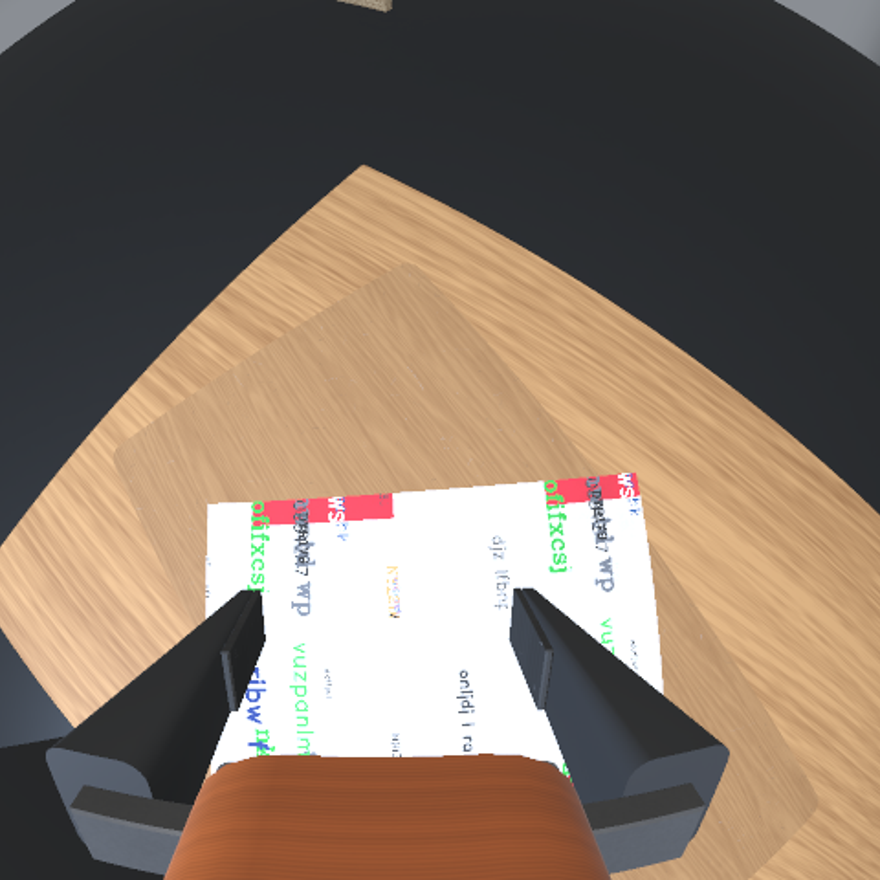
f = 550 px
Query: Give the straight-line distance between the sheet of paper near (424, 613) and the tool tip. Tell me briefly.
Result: I'd put it at 0.217 metres.
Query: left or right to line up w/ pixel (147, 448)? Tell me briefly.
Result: left
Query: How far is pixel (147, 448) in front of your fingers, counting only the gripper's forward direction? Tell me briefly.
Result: Roughly 0.261 metres.
